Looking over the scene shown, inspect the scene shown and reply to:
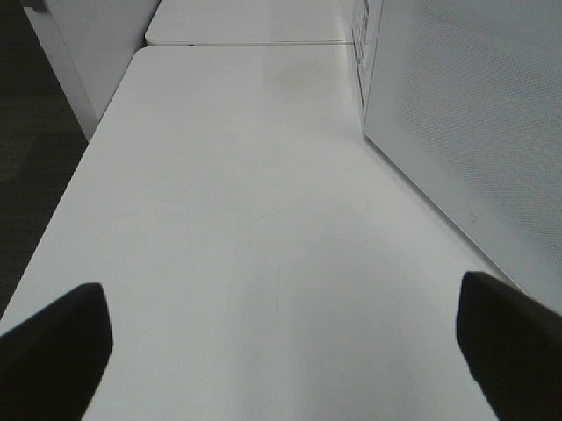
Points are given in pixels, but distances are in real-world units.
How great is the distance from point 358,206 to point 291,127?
15.5cm

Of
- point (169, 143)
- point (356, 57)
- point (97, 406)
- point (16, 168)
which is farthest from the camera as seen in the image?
point (16, 168)

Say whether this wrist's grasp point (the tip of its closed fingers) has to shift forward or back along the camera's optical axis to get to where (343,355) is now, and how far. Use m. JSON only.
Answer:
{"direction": "forward", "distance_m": 0.237}

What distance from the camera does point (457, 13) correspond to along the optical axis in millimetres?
345

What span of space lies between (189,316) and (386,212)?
0.745 feet

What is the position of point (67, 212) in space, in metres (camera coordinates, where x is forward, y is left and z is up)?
(0.473, 0.230, -0.023)

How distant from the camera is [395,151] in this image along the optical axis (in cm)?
48.9

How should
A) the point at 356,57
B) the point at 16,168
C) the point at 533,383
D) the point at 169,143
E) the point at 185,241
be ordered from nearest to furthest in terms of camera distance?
the point at 533,383 < the point at 185,241 < the point at 169,143 < the point at 356,57 < the point at 16,168

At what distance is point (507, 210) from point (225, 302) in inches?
10.11

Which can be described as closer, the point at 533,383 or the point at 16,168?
the point at 533,383

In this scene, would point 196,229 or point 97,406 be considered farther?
point 196,229

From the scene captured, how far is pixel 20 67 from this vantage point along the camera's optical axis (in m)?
2.036

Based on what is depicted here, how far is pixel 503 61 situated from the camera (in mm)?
322

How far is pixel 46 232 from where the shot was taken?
456 mm

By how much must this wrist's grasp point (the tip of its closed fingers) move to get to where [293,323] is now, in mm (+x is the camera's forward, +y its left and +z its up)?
(258, -13, -83)

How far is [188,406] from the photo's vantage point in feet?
1.095

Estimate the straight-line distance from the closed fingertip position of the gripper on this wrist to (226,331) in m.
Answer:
0.273

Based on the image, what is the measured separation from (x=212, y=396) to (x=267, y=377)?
4.4 cm

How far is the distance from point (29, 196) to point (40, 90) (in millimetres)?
662

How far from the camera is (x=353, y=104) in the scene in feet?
1.950

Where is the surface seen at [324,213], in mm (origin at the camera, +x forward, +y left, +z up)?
(464, -48, -24)

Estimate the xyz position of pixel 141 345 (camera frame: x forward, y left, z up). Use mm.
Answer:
(368, 116, -130)

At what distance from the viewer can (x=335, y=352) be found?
0.360 m

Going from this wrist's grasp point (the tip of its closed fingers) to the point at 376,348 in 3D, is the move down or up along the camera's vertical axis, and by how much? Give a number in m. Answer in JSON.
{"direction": "down", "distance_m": 0.099}

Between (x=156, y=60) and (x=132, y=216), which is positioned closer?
(x=132, y=216)

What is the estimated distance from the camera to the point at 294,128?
563 mm

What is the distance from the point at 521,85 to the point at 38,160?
1662mm
